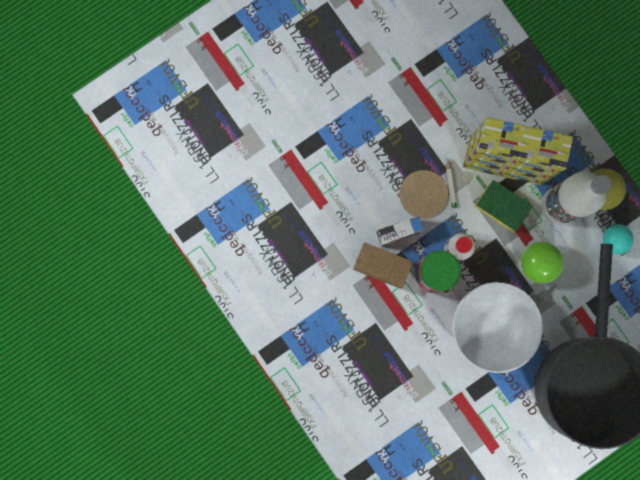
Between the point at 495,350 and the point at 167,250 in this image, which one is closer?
the point at 495,350

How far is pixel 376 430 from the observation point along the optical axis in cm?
205.1

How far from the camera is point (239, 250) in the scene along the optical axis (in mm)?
2078

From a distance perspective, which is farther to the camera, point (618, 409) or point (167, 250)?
point (167, 250)

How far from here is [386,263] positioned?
2.018m

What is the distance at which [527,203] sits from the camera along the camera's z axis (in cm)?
206.1

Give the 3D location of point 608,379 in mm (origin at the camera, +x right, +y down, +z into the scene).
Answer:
(545, 263, 2057)

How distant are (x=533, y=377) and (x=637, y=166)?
34.82 inches

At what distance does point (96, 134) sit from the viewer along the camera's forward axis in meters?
2.720

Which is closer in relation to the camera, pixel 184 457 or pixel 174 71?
pixel 174 71

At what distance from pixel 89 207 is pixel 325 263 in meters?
0.866

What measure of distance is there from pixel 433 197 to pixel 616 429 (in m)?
0.556

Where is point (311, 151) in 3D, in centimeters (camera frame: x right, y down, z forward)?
(-1.6, -17.0, 209.5)

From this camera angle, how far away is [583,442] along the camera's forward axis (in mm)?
1990

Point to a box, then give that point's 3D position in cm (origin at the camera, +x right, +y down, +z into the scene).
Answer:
(400,231), at (14.9, -1.6, 201.4)

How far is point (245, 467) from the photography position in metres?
2.653

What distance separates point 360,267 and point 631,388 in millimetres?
563

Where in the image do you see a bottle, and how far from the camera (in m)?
[575,198], 1.875 m

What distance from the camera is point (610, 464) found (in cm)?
265.7
